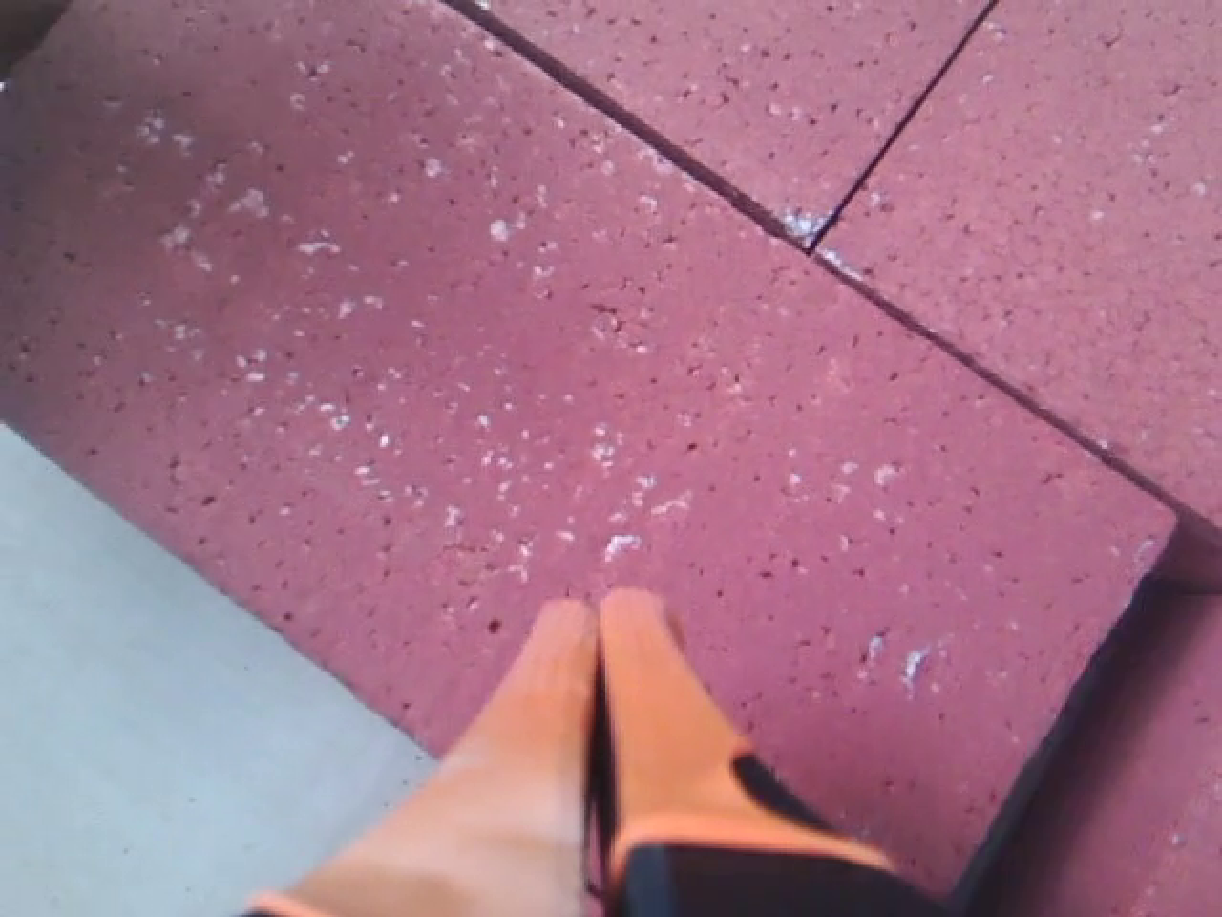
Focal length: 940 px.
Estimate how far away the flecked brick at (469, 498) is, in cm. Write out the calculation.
True size ~ 11.4 cm
Edge pixels: (344, 679), (689, 182)
Size in pixels = sqrt((689 - 344)**2 + (679 - 182)**2) = 605 px
Depth = focal length * true size / size in pixels = 940 * 11.4 / 605 = 17.7 cm
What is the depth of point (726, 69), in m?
0.189
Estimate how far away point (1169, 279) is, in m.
0.183
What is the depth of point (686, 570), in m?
0.173
